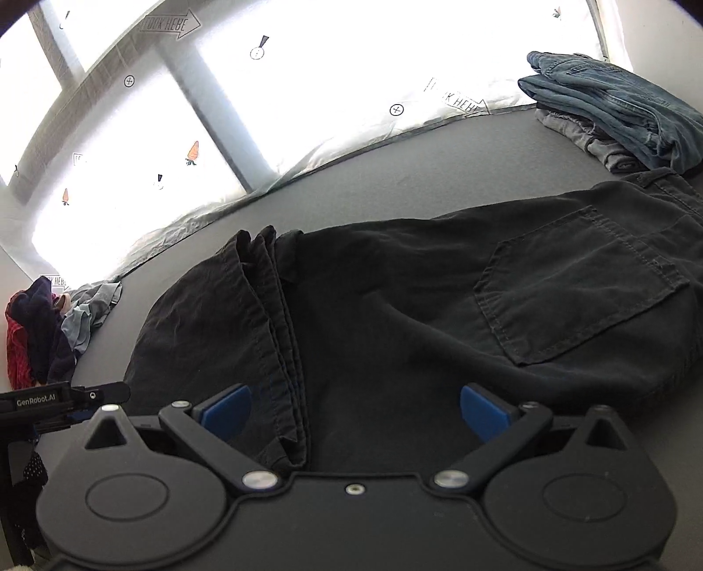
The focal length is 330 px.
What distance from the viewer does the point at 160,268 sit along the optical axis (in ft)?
2.244

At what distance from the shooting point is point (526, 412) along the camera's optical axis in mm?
83

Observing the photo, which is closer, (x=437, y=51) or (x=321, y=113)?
(x=437, y=51)

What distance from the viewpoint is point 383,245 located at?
0.827 ft

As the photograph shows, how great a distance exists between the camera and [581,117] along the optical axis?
32.7cm

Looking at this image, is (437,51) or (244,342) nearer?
(244,342)

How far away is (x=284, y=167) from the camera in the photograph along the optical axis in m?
0.623

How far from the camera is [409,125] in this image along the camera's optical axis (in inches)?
22.26

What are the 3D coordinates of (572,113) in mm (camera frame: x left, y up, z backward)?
(-317, 281, -343)

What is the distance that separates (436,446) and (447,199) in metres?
0.304

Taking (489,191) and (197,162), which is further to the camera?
(197,162)

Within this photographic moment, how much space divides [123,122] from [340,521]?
80.7 centimetres

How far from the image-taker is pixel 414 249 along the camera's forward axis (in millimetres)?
251

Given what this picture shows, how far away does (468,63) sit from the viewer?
45.6cm

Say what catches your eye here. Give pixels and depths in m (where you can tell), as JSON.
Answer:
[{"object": "black trousers", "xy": [440, 308], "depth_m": 0.229}, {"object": "folded jeans", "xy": [615, 101]}]

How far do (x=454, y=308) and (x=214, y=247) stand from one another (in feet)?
1.727

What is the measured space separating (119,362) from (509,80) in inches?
35.24

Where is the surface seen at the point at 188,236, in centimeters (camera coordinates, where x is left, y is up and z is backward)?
(42.3, 17.3, -73.7)
